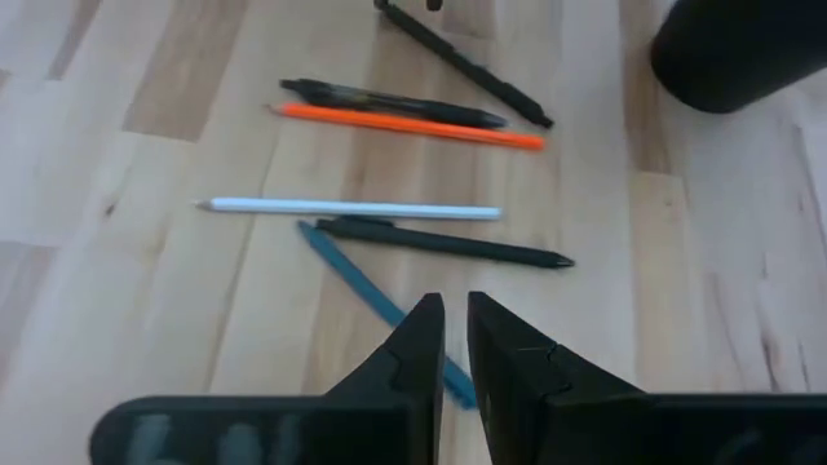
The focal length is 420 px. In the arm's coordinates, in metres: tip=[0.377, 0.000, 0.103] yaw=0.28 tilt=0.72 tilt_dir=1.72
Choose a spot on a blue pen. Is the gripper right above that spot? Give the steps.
Blue pen: at (458, 380)
Going straight down, the gripper lands at: (409, 347)
Error right in the image ≈ 0.024 m
Error up in the image ≈ -0.016 m
Image right, in the arm's axes = (cos(yaw), sin(yaw)) = (cos(0.28), sin(0.28)) = (0.961, 0.276)
Image up, in the arm's axes = (-sin(yaw), cos(yaw)) = (-0.276, 0.961)
Move = error right · image right + error up · image up = 0.024 · (0.961, 0.276) + (-0.016) · (-0.276, 0.961) = (0.027, -0.009) m
Goal = tip + move = (0.377, 0.000) + (0.027, -0.009) = (0.404, -0.009) m
Length of the move = √(0.027² + (-0.009)²) = 0.028 m
Lined up (within 0.02 m)? 0.028 ≥ 0.02, so no
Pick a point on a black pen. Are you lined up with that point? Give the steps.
Black pen: at (368, 230)
Going straight down, the gripper lands at: (409, 347)
Error right in the image ≈ -0.023 m
Error up in the image ≈ 0.062 m
Image right, in the arm's axes = (cos(yaw), sin(yaw)) = (cos(0.28), sin(0.28)) = (0.961, 0.276)
Image up, in the arm's axes = (-sin(yaw), cos(yaw)) = (-0.276, 0.961)
Move = error right · image right + error up · image up = -0.023 · (0.961, 0.276) + 0.062 · (-0.276, 0.961) = (-0.039, 0.053) m
Goal = tip + move = (0.377, 0.000) + (-0.039, 0.053) = (0.338, 0.053) m
Length of the move = √((-0.039)² + 0.053²) = 0.066 m
Lined up (within 0.02 m)? 0.066 ≥ 0.02, so no
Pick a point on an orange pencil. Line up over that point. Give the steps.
Orange pencil: at (371, 120)
Going straight down, the gripper lands at: (409, 347)
Error right in the image ≈ -0.025 m
Error up in the image ≈ 0.135 m
Image right, in the arm's axes = (cos(yaw), sin(yaw)) = (cos(0.28), sin(0.28)) = (0.961, 0.276)
Image up, in the arm's axes = (-sin(yaw), cos(yaw)) = (-0.276, 0.961)
Move = error right · image right + error up · image up = -0.025 · (0.961, 0.276) + 0.135 · (-0.276, 0.961) = (-0.061, 0.123) m
Goal = tip + move = (0.377, 0.000) + (-0.061, 0.123) = (0.316, 0.123) m
Length of the move = √((-0.061)² + 0.123²) = 0.137 m
Lined up before moving (within 0.02 m)? 0.137 ≥ 0.02, so no
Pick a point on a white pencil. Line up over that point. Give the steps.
White pencil: at (222, 204)
Going straight down, the gripper lands at: (409, 347)
Error right in the image ≈ -0.104 m
Error up in the image ≈ 0.075 m
Image right, in the arm's axes = (cos(yaw), sin(yaw)) = (cos(0.28), sin(0.28)) = (0.961, 0.276)
Image up, in the arm's axes = (-sin(yaw), cos(yaw)) = (-0.276, 0.961)
Move = error right · image right + error up · image up = -0.104 · (0.961, 0.276) + 0.075 · (-0.276, 0.961) = (-0.121, 0.043) m
Goal = tip + move = (0.377, 0.000) + (-0.121, 0.043) = (0.256, 0.043) m
Length of the move = √((-0.121)² + 0.043²) = 0.128 m
Lined up before moving (within 0.02 m)? 0.128 ≥ 0.02, so no
